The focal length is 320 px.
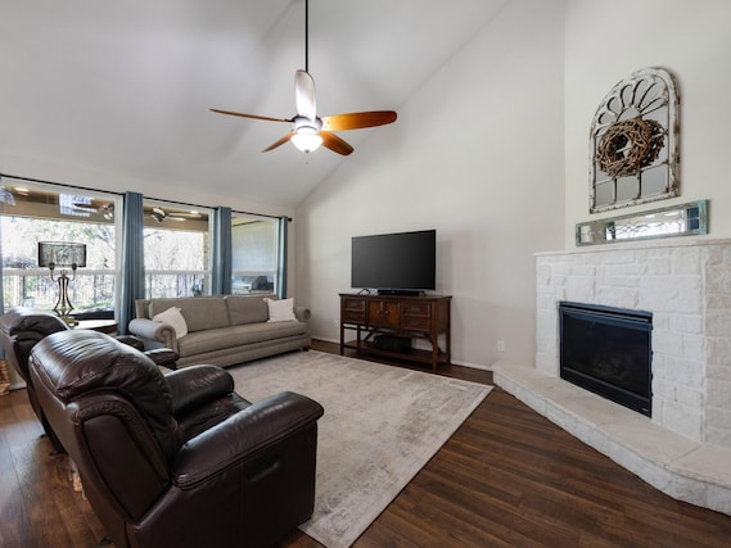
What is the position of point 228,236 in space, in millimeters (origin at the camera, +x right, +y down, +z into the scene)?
(-2187, -587, 5025)

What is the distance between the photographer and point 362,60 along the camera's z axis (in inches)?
154

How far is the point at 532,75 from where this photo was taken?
377cm

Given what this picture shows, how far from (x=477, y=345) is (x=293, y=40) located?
13.3 ft

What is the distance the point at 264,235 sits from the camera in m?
6.00

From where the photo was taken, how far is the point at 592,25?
3162mm

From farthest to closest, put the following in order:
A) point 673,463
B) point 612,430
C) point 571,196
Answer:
point 571,196 > point 612,430 > point 673,463

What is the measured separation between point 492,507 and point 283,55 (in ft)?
13.9

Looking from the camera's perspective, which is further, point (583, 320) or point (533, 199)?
point (533, 199)

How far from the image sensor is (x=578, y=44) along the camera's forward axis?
3325mm

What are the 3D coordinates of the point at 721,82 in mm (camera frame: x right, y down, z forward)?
(2266, -1223, 2199)

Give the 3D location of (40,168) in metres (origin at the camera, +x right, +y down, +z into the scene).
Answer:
(-3.56, -1.15, 3.37)

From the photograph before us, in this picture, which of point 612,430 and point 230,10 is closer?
point 612,430

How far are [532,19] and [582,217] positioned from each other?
2390 millimetres

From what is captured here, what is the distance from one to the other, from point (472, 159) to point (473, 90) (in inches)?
34.5

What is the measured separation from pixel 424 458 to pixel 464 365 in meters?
2.26

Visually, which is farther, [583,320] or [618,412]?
[583,320]

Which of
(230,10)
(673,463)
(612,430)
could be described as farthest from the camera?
(230,10)

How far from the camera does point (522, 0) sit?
3807mm

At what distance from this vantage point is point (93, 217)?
387 centimetres

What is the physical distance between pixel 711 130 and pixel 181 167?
17.0 feet

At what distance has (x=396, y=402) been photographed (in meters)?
3.01

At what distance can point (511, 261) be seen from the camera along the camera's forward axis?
154 inches
